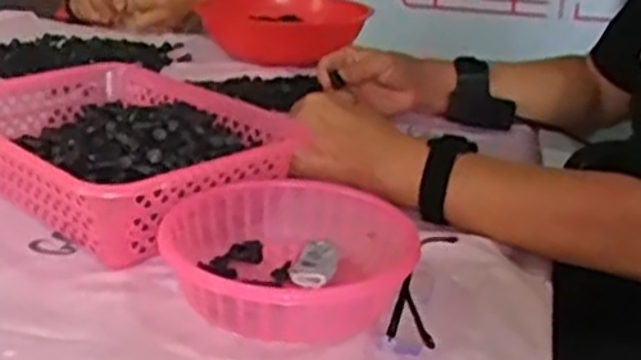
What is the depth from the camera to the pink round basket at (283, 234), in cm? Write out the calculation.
Opposite edges: (158, 249), (418, 263)
Actual size parallel to the image plane ≈ 18.0 cm
Size in the image = √((418 - 158)² + (263 - 249)²) = 260 px
Focal length ≈ 880 px
Depth = focal length × actual size / size in the image = 880 × 18.0 / 260 = 60.9 cm
